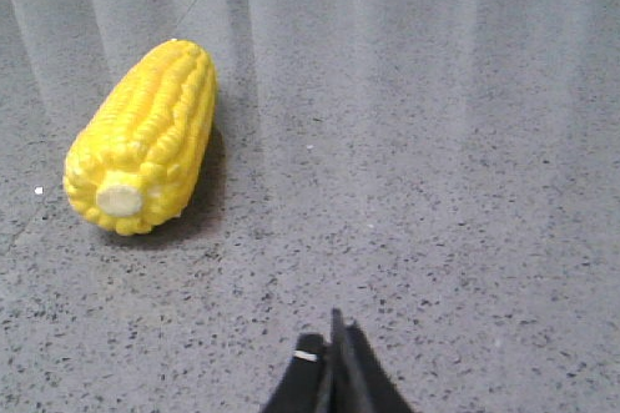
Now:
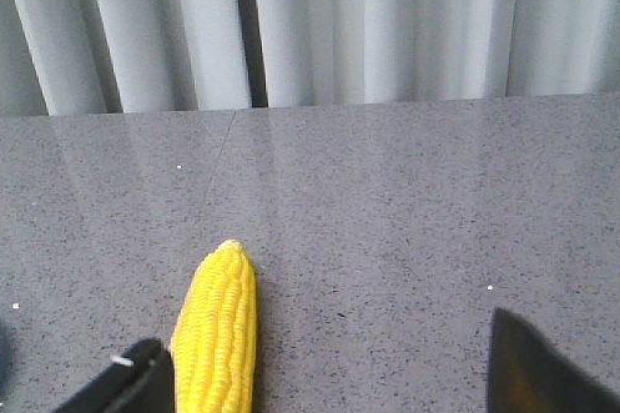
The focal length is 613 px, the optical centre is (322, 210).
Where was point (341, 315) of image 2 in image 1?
[316, 120]
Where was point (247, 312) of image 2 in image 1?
[202, 83]
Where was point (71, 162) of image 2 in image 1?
[21, 16]
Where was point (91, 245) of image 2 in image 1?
[32, 71]
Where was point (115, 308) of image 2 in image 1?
[51, 115]
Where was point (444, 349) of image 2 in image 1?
[437, 143]
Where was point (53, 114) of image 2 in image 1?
out of view
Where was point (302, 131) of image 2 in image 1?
out of view
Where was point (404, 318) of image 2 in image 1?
[391, 121]
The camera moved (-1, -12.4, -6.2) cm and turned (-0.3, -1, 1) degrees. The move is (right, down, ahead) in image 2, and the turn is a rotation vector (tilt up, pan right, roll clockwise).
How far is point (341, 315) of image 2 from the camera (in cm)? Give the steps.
In image 1: (316, 120)
Lens distortion: small
With the camera's turn undone = (316, 120) rotated by (0.3, 1, -1) degrees = (325, 117)
Shift in y = 117 - 315 = -198 px
Pixels from centre = 117 - 210 = -93 px
Depth = (focal length * move down - pixels from centre * move ahead) / shift = (613 * (-12.4) - (-93) * (-6.2)) / (-198) = (-7601.2 - 576.6) / (-198) = -8177.8 / (-198) = 41.3 cm
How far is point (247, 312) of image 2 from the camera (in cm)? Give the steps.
In image 1: (202, 83)
Lens distortion: small
With the camera's turn undone = (202, 83) rotated by (0.3, 1, -1) degrees = (211, 82)
Shift in y = 82 - 312 = -230 px
Pixels from centre = 82 - 210 = -128 px
Depth = (focal length * move down - pixels from centre * move ahead) / shift = (613 * (-12.4) - (-128) * (-6.2)) / (-230) = (-7601.2 - 793.6) / (-230) = -8394.8 / (-230) = 36.5 cm
